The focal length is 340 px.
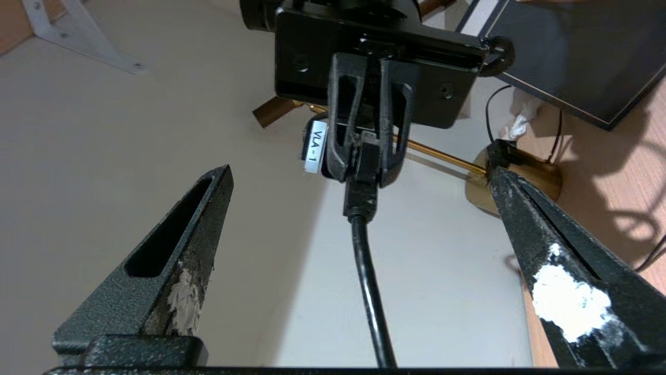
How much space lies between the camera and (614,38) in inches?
17.28

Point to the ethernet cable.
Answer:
(367, 270)

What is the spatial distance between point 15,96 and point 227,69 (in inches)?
11.21

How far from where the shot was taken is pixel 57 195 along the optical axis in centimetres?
39.4

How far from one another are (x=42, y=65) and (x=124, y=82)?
10.2cm

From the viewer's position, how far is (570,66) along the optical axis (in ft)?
1.514

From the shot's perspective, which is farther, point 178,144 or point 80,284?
point 178,144

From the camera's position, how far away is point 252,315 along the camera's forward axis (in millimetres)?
401

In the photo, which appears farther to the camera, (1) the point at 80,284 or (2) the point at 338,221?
(2) the point at 338,221

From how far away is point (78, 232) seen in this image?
1.253 ft

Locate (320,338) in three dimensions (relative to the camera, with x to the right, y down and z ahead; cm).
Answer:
(-1.5, 17.7, 41.4)

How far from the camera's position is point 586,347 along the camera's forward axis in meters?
0.073

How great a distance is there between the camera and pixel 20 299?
33.5cm

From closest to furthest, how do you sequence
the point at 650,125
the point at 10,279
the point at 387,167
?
the point at 387,167 < the point at 10,279 < the point at 650,125

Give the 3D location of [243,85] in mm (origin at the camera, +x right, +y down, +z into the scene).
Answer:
(-152, -184, 571)

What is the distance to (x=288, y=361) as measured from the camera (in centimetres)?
38.7

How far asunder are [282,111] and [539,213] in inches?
18.51

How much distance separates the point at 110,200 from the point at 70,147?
92mm
